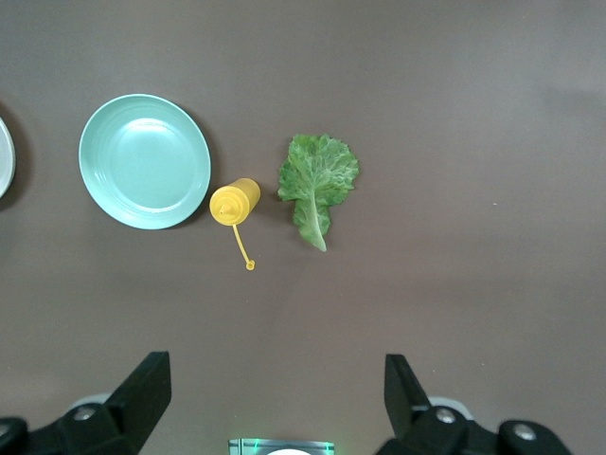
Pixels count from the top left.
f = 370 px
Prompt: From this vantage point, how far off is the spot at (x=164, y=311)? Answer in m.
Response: Looks like 0.624 meters.

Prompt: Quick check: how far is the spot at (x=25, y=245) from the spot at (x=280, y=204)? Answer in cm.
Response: I'd say 43.4 centimeters.

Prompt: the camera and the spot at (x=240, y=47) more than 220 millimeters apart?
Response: yes

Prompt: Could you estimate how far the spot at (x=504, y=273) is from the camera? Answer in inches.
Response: It's 23.3 inches away.

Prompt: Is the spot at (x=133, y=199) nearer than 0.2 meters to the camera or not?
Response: no

